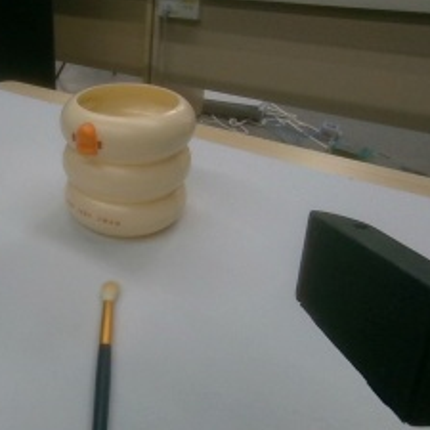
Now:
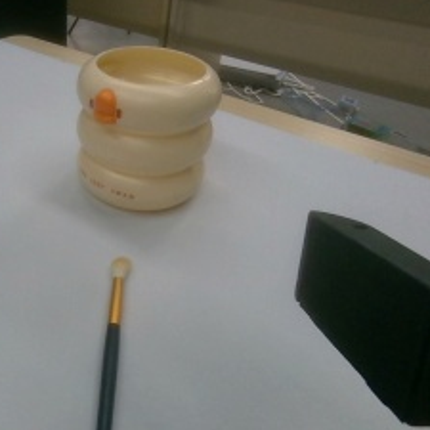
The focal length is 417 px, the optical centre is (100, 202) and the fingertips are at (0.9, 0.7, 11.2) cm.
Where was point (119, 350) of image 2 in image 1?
[112, 368]
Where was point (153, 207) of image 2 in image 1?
[139, 232]
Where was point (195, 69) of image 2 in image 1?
[170, 101]
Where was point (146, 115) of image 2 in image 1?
[125, 145]
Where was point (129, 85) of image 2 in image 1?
[108, 118]
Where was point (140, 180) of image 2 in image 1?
[124, 207]
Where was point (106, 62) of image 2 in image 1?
[86, 99]
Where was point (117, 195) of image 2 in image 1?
[104, 223]
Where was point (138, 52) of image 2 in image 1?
[116, 89]
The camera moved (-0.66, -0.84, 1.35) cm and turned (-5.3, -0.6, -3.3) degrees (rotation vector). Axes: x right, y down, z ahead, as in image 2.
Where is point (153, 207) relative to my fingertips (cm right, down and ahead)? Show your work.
Match in image 1: (139, 232)
Lens distortion: small
With the camera's turn undone = (139, 232) rotated by (5.3, 0.6, 3.3) degrees = (143, 196)
Disparity in y = 196 - 207 = -11 px
Pixels from centre = 196 - 202 = -6 px
Depth = (focal length * move down - pixels from centre * move ahead) / disparity = (417 * (-0.84) - (-6) * 1.35) / (-11) = (-350.28 - (-8.1)) / (-11) = -342.18 / (-11) = 31.1 cm
Right of the camera = (x - centre x) * depth / focal length = (153 - 100) * 31.1 / 417 = 4.0 cm
Down from the camera = (y - centre y) * depth / focal length = (207 - 202) * 31.1 / 417 = 0.4 cm
From the fingertips = (right, down, depth) - fingertips = (4.0, 0.4, 31.1) - (0.9, 0.7, 11.2) = (3.1, -0.3, 19.9) cm
Would the fingertips close on that exact spot? no
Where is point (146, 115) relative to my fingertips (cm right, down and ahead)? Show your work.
Match in image 1: (125, 145)
Lens distortion: small
With the camera's turn undone = (125, 145) rotated by (5.3, 0.6, 3.3) degrees = (134, 107)
Disparity in x = 134 - 146 = -12 px
Pixels from centre = 134 - 100 = 34 px
Depth = (focal length * move right - pixels from centre * move ahead) / disparity = (417 * (-0.66) - 34 * 1.35) / (-12) = (-275.22 - 45.9) / (-12) = -321.12 / (-12) = 26.8 cm
Right of the camera = (x - centre x) * depth / focal length = (146 - 100) * 26.8 / 417 = 3.0 cm
Down from the camera = (y - centre y) * depth / focal length = (115 - 202) * 26.8 / 417 = -5.6 cm
From the fingertips = (right, down, depth) - fingertips = (3.0, -5.6, 26.8) - (0.9, 0.7, 11.2) = (2.1, -6.3, 15.6) cm
Would the fingertips close on that exact spot? no
